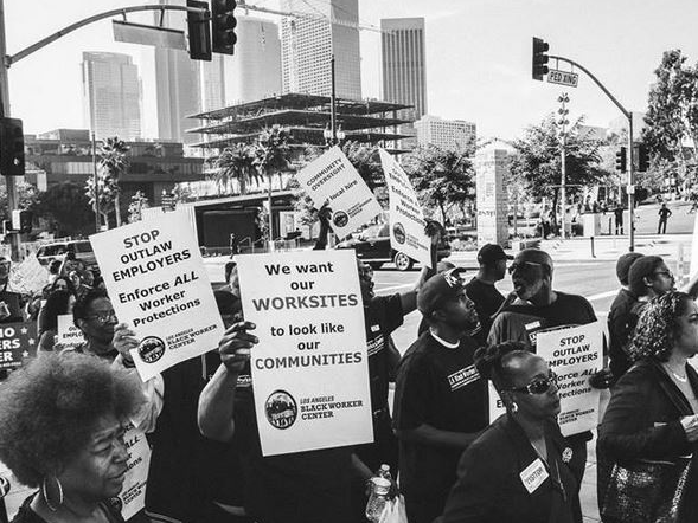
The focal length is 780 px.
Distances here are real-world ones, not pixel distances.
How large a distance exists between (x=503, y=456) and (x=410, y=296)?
2397mm

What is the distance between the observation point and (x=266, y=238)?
1683 inches

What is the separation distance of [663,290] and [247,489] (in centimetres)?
297

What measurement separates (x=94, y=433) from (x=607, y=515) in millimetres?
2258

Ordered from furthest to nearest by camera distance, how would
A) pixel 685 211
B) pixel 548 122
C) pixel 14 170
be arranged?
pixel 685 211
pixel 548 122
pixel 14 170

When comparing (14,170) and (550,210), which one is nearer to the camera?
(14,170)

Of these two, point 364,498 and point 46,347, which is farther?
point 46,347

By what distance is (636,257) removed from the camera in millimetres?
5487

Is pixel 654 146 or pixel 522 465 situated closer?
pixel 522 465

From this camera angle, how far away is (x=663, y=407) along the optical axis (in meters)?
3.28

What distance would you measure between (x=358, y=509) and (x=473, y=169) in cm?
4158

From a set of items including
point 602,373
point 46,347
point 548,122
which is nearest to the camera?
point 602,373

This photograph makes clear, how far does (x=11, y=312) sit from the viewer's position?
1018 centimetres

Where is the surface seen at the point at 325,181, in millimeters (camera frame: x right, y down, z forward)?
(-191, -638, 6224)

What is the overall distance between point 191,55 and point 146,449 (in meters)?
10.0

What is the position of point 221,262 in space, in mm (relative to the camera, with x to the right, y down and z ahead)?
(-6214, 28, 37564)

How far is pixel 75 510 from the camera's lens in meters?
2.13

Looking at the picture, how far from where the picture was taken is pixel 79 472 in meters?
2.17

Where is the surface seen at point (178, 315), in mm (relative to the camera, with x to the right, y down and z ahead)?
(-794, 251, 3589)

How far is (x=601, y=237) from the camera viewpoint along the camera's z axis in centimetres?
3835

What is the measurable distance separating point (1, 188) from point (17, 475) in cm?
6041

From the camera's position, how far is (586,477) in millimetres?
5750

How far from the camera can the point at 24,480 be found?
7.30 feet
